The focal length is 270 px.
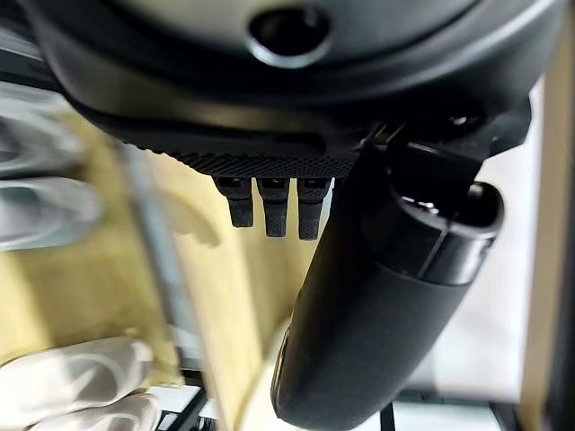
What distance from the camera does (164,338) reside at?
0.55 m

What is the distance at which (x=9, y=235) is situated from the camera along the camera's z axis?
35.3cm

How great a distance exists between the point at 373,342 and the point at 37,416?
550 mm

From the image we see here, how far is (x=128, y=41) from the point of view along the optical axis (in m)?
0.04

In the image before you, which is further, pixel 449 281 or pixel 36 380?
pixel 36 380

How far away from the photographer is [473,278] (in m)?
0.06

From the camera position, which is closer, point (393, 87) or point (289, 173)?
point (393, 87)

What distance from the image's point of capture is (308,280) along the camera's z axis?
0.08 meters

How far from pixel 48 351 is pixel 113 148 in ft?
1.11

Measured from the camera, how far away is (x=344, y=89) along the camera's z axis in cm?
4.7

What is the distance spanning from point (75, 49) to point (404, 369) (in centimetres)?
10.0

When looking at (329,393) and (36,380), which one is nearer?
(329,393)

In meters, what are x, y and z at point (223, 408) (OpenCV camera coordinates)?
(-0.088, 0.207, 0.312)

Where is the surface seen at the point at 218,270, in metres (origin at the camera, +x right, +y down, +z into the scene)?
(-0.091, 0.049, 0.303)

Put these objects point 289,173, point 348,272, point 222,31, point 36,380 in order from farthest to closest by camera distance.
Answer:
point 36,380 → point 289,173 → point 348,272 → point 222,31

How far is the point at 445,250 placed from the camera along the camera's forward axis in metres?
0.05

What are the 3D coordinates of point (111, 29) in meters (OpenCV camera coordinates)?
(-0.029, -0.031, 0.042)

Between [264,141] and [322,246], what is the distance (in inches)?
1.16

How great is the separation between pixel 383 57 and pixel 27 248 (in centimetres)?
51.6

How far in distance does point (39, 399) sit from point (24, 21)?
1.725ft

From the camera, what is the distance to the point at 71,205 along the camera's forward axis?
1.330 feet

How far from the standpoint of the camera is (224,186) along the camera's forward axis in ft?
0.40

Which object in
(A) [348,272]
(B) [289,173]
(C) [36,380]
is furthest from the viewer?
(C) [36,380]
